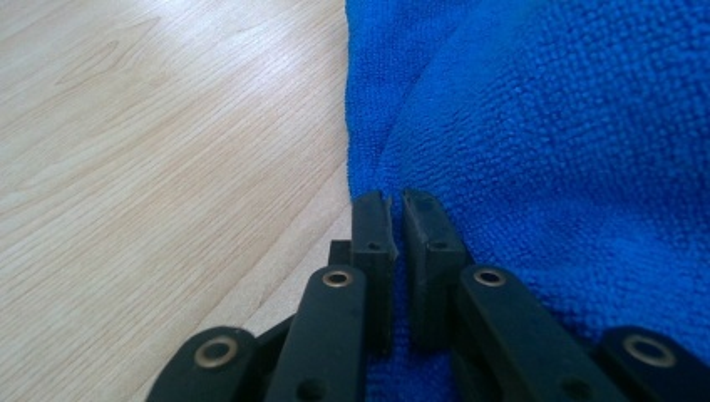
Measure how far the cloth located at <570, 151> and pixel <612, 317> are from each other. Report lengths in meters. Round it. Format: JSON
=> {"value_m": 0.04}
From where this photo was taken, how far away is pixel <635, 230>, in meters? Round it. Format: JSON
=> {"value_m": 0.08}
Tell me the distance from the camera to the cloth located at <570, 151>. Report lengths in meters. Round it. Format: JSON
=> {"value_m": 0.08}
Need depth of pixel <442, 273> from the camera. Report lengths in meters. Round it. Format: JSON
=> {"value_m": 0.08}
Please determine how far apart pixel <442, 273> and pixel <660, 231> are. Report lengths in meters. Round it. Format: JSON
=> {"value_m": 0.05}
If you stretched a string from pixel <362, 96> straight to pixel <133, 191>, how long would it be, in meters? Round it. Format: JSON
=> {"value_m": 0.10}
